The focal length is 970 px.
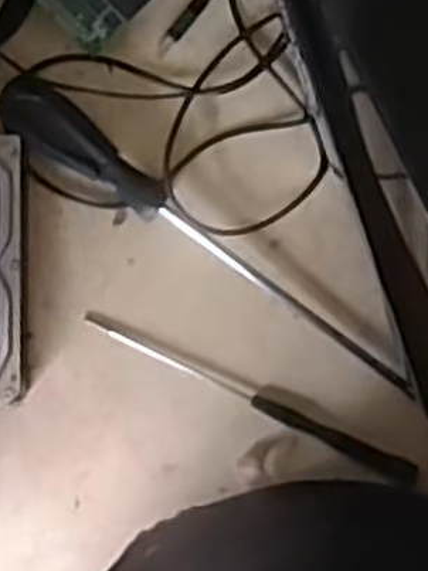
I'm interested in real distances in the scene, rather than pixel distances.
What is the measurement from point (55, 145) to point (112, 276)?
80mm

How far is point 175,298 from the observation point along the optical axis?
1.745 feet

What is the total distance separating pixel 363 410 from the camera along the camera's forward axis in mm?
532

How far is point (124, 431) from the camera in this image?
0.54 m

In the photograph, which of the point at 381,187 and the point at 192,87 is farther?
the point at 192,87

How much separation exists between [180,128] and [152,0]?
0.228ft

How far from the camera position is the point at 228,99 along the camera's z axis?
0.52 metres

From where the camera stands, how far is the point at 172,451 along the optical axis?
54.1 cm

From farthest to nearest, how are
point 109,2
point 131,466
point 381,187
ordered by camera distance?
point 131,466 > point 109,2 > point 381,187

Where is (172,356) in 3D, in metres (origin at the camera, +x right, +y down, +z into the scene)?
(-0.023, 0.038, 0.534)

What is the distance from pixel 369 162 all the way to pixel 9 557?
29.8 centimetres

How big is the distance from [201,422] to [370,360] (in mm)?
96

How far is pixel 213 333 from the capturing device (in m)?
0.53

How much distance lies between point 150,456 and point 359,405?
0.12 meters

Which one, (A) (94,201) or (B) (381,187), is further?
(A) (94,201)

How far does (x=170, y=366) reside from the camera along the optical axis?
0.53 metres

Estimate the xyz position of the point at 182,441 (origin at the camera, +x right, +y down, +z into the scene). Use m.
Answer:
(-0.018, 0.084, 0.541)

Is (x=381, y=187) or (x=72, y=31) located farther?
(x=72, y=31)

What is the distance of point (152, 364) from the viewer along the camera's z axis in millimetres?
533

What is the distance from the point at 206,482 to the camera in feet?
1.78

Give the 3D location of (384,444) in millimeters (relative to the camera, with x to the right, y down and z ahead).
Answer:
(88, 82, 533)

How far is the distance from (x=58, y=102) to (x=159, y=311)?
0.13 metres

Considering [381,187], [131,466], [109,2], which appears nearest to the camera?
[381,187]
